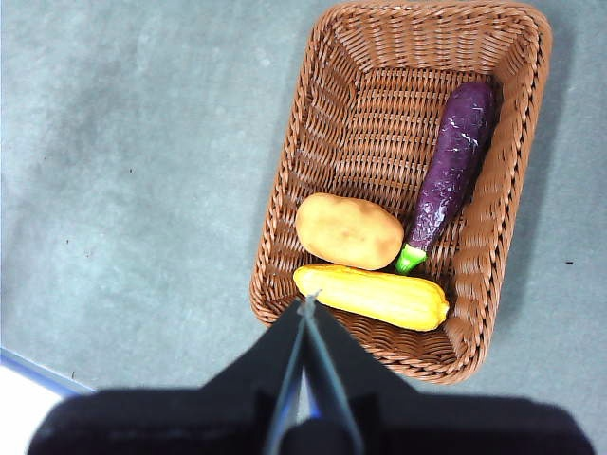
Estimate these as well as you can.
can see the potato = YES
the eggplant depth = 34 cm
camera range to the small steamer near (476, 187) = no small steamer in this image
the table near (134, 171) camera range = 50 cm
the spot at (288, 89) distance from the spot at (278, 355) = 40 cm
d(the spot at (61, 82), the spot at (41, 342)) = 33 cm
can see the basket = YES
